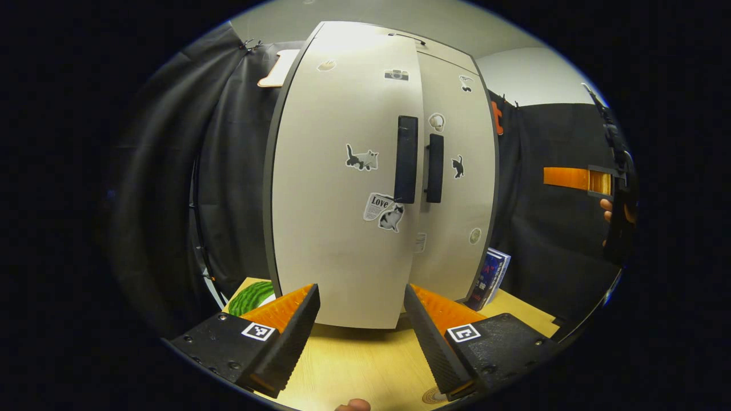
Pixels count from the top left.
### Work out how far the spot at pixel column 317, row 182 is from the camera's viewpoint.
9.6 in.

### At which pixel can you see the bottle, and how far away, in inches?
I don't see the bottle anywhere in the frame.

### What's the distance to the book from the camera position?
15.3 in.

